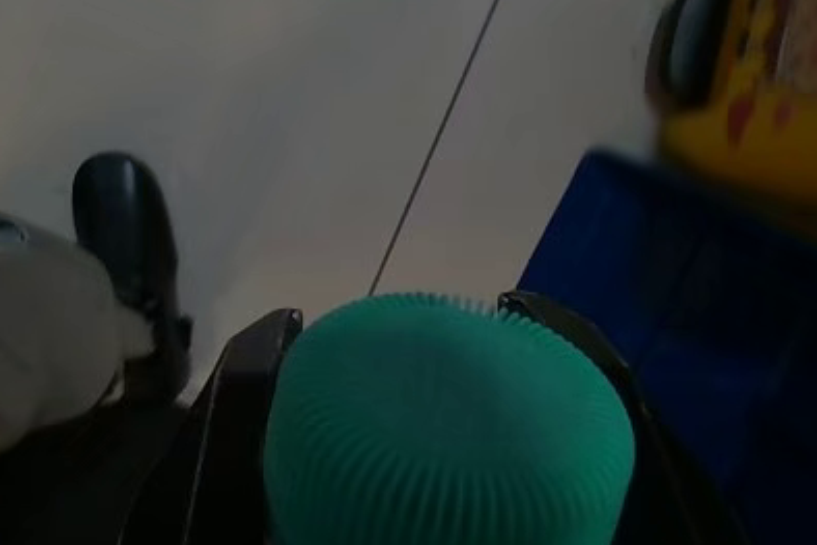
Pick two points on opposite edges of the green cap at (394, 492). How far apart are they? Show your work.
Actual size ≈ 2.8 cm
Opposite edges: (264, 491), (626, 494)
Size in the image = √((626 - 264)² + (494 - 491)²) = 362 px
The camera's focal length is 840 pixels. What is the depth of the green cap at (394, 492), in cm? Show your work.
Depth = focal length × actual size / size in the image = 840 × 2.8 / 362 = 6.5 cm
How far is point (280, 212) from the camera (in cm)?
65.5
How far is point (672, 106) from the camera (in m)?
0.65
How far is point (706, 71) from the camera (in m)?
0.62
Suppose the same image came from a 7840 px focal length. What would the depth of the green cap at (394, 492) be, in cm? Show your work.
Depth = focal length × actual size / size in the image = 7840 × 2.8 / 362 = 60.6 cm
